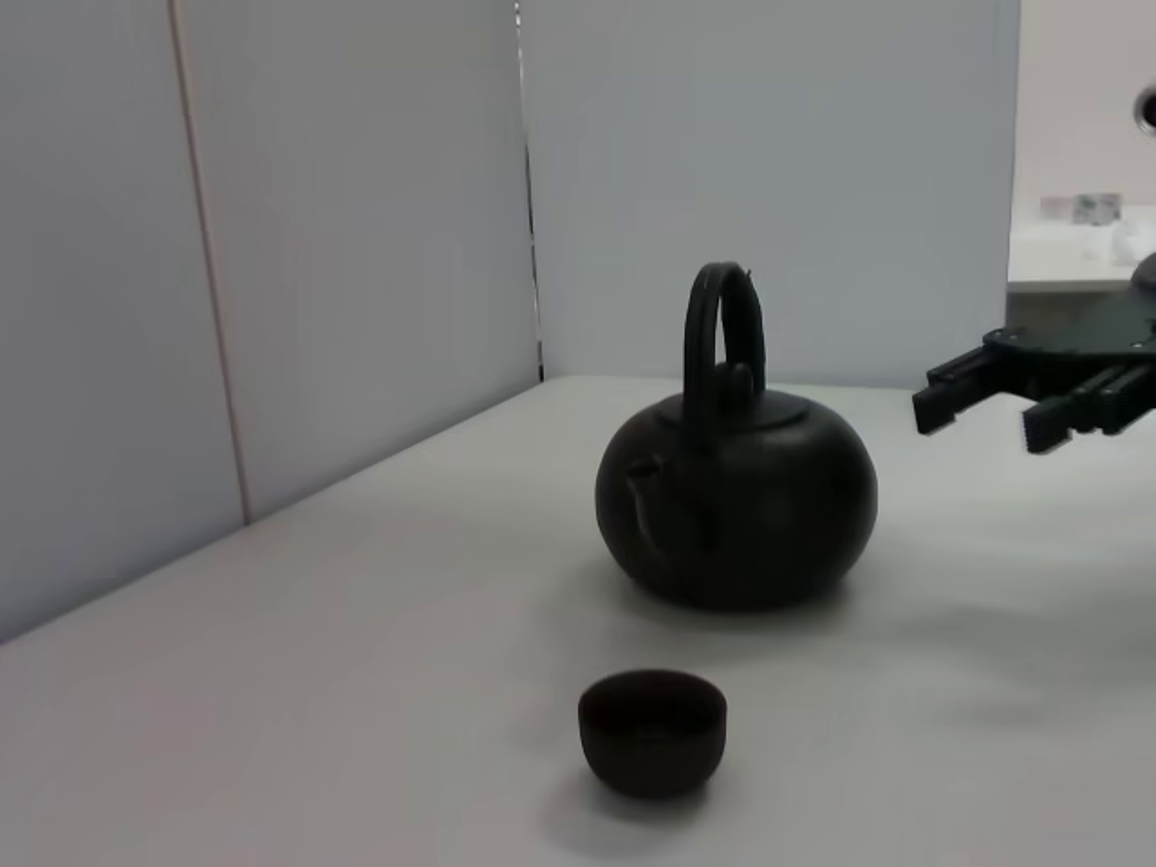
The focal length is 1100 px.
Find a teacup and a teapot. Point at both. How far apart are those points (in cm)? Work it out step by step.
Teacup: at (651, 728), depth ≈ 39.2 cm
Teapot: at (739, 497), depth ≈ 47.1 cm
Difference in the image plane ≈ 9.0 cm
Depth difference = 47.1 - 39.2 = 7.9 cm
Distance = √(difference in the image plane² + depth difference²) = √(9.0² + 7.9²) = 12.0 cm
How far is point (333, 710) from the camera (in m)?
0.451
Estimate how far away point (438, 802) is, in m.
0.383
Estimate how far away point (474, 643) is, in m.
0.500
